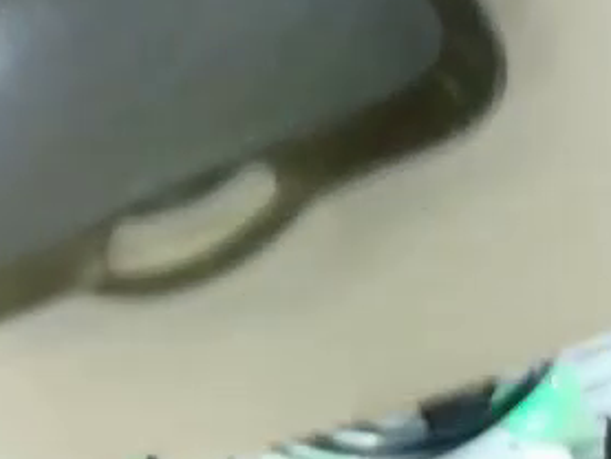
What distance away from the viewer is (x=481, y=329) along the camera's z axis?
1.171 feet

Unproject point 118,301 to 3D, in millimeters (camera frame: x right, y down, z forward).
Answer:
(-85, 33, 355)

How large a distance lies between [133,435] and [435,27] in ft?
0.84

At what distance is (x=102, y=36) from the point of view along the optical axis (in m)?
0.30

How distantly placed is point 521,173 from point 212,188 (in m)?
0.13

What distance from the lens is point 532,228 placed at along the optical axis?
0.34m

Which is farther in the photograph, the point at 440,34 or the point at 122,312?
the point at 122,312

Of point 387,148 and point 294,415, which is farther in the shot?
point 294,415

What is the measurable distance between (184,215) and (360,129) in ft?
0.27

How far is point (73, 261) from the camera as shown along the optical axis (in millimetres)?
345

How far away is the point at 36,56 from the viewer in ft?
0.99

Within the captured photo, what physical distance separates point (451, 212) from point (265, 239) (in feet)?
0.26

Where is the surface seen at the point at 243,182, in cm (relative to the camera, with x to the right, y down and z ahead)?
(-2.5, -1.9, 32.5)

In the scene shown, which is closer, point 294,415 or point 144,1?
point 144,1

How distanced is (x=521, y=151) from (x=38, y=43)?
0.20 m

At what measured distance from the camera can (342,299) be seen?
0.35 metres

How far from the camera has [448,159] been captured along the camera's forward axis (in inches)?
12.55

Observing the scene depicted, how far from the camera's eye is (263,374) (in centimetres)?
37.7

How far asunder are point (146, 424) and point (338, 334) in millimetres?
114

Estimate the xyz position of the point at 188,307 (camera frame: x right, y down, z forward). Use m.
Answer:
(-0.053, 0.036, 0.358)

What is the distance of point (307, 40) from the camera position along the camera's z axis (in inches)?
11.56
